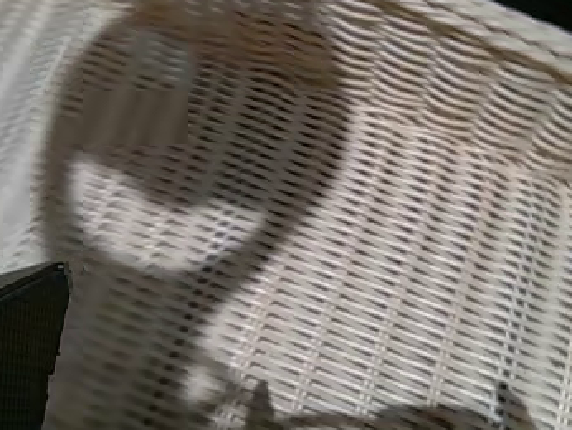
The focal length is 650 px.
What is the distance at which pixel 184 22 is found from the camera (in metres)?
0.264

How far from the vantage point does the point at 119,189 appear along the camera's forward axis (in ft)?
0.844

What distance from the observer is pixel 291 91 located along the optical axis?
0.269 metres

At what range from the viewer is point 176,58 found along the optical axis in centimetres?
27.5

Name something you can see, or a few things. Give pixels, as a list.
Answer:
- bare basket weave [313,257]

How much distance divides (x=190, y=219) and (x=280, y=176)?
0.039 meters

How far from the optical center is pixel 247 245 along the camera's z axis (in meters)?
0.248

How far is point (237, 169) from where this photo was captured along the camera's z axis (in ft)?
0.849

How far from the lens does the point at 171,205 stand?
25.4 cm

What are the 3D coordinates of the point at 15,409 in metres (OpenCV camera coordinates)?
(-0.036, 0.026, 0.087)

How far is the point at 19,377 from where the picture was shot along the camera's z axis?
0.087 meters

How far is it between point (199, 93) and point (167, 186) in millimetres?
43

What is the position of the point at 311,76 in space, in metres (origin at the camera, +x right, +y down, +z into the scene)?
(0.010, -0.056, 0.263)
